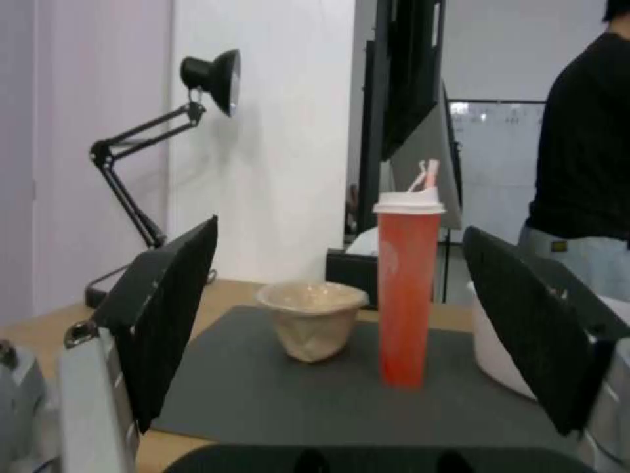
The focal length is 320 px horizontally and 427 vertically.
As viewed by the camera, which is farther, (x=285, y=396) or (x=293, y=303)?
(x=293, y=303)

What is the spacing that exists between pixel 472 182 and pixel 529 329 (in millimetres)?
3131

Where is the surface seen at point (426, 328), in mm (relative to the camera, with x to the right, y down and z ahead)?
(147, 88, 417)

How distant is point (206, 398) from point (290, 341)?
0.132 meters

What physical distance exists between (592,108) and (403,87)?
0.624m

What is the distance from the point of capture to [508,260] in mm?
98

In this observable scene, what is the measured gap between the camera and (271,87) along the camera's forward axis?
3.051ft

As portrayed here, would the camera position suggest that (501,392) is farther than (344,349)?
No

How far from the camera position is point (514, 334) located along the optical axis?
0.098 meters

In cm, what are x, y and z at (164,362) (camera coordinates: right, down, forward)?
(-4.5, 2.8, 9.5)

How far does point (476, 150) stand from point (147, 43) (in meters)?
2.758

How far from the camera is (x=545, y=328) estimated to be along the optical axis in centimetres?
8.5

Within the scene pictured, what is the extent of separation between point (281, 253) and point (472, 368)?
576 mm

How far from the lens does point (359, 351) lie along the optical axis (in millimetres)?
513

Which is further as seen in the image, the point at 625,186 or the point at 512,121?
the point at 512,121

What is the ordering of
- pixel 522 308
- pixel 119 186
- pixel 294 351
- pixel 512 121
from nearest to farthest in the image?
pixel 522 308 < pixel 294 351 < pixel 119 186 < pixel 512 121

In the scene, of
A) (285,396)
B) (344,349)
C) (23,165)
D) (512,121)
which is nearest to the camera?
(285,396)

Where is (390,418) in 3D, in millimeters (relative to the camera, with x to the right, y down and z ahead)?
(81, 145, 342)

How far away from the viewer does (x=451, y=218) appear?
6.070 ft

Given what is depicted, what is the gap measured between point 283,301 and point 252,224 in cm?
45.4

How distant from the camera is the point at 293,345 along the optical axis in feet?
1.495

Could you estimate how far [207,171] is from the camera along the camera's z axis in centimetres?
95.4

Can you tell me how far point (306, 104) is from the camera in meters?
0.922
